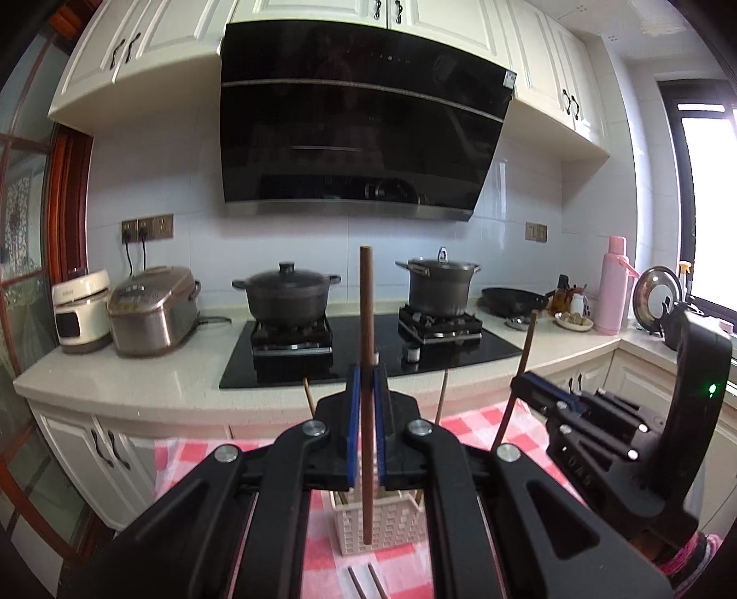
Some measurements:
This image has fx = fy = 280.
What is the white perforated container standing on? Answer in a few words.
A pink and white checked cloth
Can you tell how far the black hob at column 390, row 350 is from the camera? I need it in centimetres.
75.2 cm
Distance between the white slotted utensil basket at column 383, row 525 and the black hob at column 390, row 350 please
I need it in centimetres.
51.0 cm
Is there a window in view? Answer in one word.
Yes
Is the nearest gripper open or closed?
Closed on a brown stick
Camera-wise, point column 513, row 278 or the white slotted utensil basket at column 383, row 525, which is closer?
The white slotted utensil basket at column 383, row 525
Who is nearer to the camera, point column 536, row 135 or point column 458, row 272?
Point column 458, row 272
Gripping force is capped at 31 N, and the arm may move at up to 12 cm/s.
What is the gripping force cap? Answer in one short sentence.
The gripping force is capped at 31 N.
